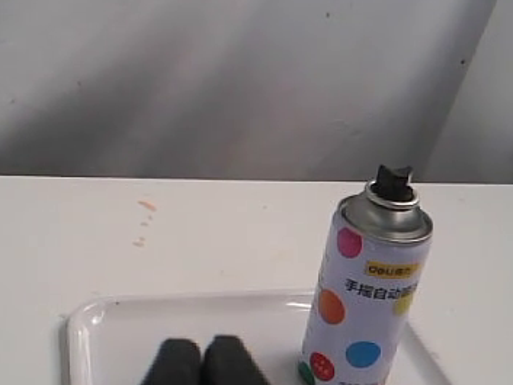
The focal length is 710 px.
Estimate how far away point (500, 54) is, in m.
0.871
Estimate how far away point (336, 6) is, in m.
0.824
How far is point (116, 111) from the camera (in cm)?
83.7
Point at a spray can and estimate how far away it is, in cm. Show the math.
Position in the image: (364, 311)
Edges: (319, 273), (413, 297)
Apparent size = √((413 - 319)² + (297 - 273)²) = 97 px
Actual size ≈ 6.0 cm
Depth = focal length × actual size / apparent size = 710 × 6.0 / 97 = 43.9 cm
